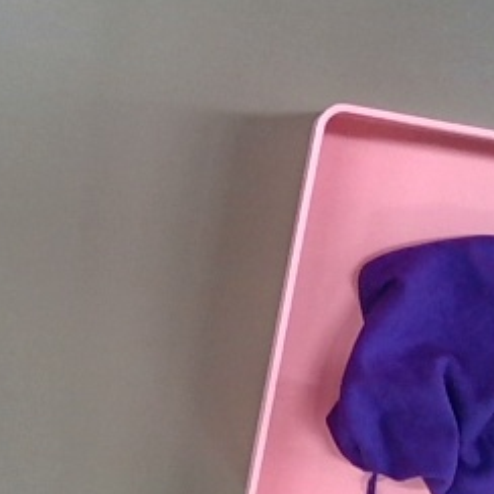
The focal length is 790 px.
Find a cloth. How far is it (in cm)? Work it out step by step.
Position in the image: (426, 412)
Edge pixels: (428, 487), (447, 240)
Apparent span = √((447 − 428)² + (487 − 240)²) = 248 px
Actual span ≈ 17.5 cm
Depth = focal length × actual span ÷ apparent span = 790 × 17.5 ÷ 248 = 55.7 cm
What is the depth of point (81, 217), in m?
0.549
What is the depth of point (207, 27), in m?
0.519
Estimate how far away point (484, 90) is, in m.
0.530
